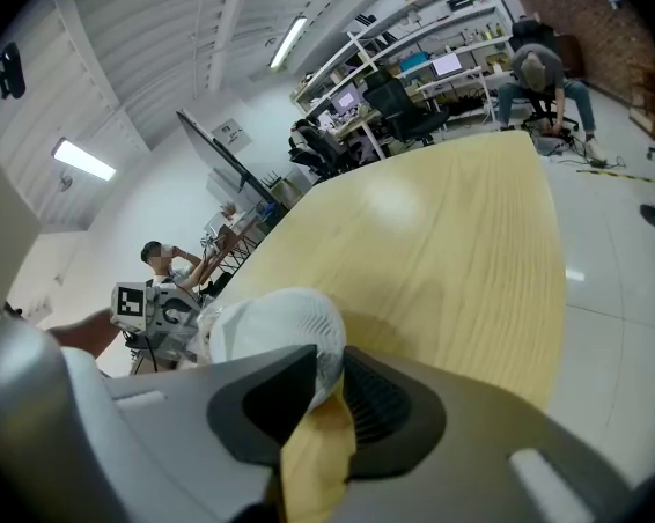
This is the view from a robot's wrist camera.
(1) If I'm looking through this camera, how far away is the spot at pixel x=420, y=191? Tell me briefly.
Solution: 0.208 metres from the camera.
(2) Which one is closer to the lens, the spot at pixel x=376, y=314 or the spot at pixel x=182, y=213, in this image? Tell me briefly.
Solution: Closer: the spot at pixel x=376, y=314
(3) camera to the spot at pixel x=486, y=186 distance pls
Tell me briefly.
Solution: Looks like 0.140 metres.
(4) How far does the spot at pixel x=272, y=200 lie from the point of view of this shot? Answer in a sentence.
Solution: The camera is 1.777 metres from the spot at pixel x=272, y=200.
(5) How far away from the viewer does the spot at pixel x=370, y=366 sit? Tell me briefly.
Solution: Close to 0.079 metres.
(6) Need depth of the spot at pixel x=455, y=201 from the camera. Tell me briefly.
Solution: Approximately 0.158 metres.
